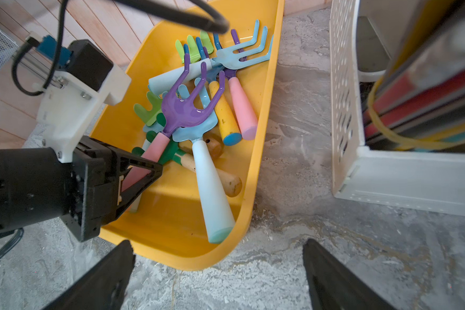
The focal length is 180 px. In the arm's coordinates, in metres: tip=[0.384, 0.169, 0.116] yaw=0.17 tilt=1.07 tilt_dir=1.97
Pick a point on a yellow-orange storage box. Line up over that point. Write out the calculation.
Yellow-orange storage box: pixel (168, 218)
Where the gripper would land: (259, 258)
Gap right in the picture ≈ -0.112 m
Gap up in the picture ≈ 0.043 m
Picture right, in the arm's axes = (cos(yaw), sin(yaw)) = (cos(0.17), sin(0.17)) = (0.986, 0.169)
Picture up, in the arm's axes = (-sin(yaw), cos(yaw)) = (-0.169, 0.986)
Move = gap right * picture right + gap up * picture up = -0.112 * (0.986, 0.169) + 0.043 * (-0.169, 0.986) = (-0.118, 0.023) m
Target = tip + move = (0.384, 0.169) + (-0.118, 0.023) = (0.266, 0.192) m
Distance to move = sqrt((-0.118)^2 + 0.023^2) = 0.120 m
Lined up already (within 0.02 m)? 0.120 >= 0.02, so no
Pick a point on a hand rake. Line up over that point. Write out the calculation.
Hand rake: pixel (184, 108)
Where the gripper would land: (259, 258)
Gap right in the picture ≈ -0.072 m
Gap up in the picture ≈ 0.164 m
Picture right, in the arm's axes = (cos(yaw), sin(yaw)) = (cos(0.17), sin(0.17)) = (0.986, 0.169)
Picture up, in the arm's axes = (-sin(yaw), cos(yaw)) = (-0.169, 0.986)
Move = gap right * picture right + gap up * picture up = -0.072 * (0.986, 0.169) + 0.164 * (-0.169, 0.986) = (-0.099, 0.150) m
Target = tip + move = (0.384, 0.169) + (-0.099, 0.150) = (0.285, 0.319) m
Distance to move = sqrt((-0.099)^2 + 0.150^2) = 0.180 m
Lined up already (within 0.02 m)? 0.180 >= 0.02, so no
